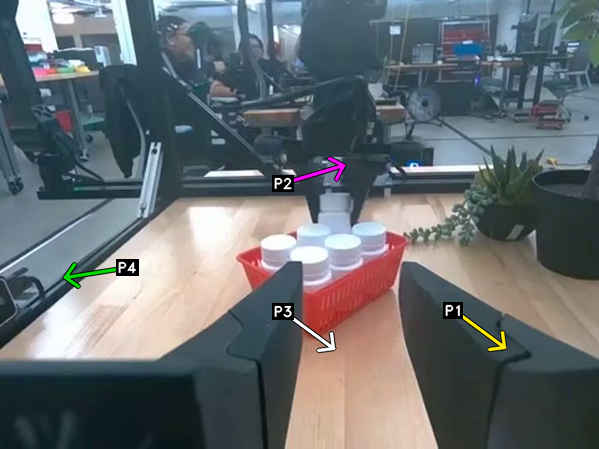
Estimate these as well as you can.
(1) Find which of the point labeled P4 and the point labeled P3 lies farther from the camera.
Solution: The point labeled P4.
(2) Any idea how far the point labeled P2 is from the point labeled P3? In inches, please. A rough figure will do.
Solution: About 7 in.
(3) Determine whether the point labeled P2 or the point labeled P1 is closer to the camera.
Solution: The point labeled P1.
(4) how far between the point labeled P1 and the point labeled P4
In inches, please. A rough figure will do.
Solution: About 22 in.
